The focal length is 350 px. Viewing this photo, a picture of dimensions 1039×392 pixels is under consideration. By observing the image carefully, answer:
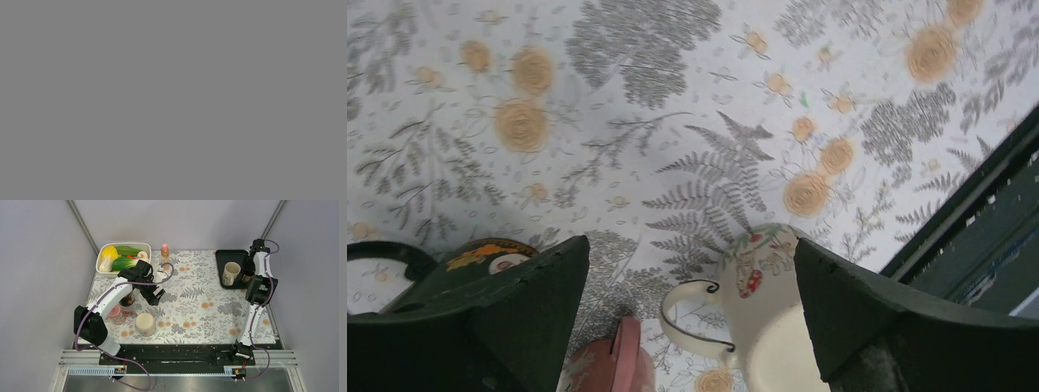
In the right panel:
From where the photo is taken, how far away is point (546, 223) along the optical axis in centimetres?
29.1

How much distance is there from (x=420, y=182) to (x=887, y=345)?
0.33 meters

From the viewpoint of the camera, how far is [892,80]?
0.28 m

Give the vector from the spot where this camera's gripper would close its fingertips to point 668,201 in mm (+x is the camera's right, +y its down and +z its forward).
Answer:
(-19, -17, 146)

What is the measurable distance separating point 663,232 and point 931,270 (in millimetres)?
264

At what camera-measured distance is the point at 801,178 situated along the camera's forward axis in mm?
299

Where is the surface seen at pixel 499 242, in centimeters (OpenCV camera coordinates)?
(-15.8, 3.4, 28.4)

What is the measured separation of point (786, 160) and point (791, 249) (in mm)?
77

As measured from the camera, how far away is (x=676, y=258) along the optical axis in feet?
1.02

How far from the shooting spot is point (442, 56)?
246mm

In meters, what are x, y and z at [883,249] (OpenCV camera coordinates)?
(0.177, 0.046, 0.329)

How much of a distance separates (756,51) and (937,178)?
0.659 feet

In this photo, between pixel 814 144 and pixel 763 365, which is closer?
pixel 763 365

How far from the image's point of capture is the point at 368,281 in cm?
29.1

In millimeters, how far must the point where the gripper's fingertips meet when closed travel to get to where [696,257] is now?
167

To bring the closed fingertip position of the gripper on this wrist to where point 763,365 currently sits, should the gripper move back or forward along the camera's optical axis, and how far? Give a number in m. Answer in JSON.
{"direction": "forward", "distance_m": 0.067}

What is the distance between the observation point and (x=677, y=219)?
0.985ft

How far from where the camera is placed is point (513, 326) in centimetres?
8.8

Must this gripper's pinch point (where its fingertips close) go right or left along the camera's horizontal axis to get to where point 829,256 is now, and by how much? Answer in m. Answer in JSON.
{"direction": "right", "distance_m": 0.047}

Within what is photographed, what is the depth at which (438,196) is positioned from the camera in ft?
0.90

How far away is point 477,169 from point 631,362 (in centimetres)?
19.1

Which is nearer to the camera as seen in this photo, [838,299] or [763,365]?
[838,299]

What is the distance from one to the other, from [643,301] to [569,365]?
0.09 m

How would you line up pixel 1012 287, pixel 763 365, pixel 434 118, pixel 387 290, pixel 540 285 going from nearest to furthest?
pixel 540 285, pixel 763 365, pixel 434 118, pixel 387 290, pixel 1012 287

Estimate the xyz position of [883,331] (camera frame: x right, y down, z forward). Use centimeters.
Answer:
(4.2, 2.9, 7.8)

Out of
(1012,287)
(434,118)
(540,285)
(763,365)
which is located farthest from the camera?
(1012,287)
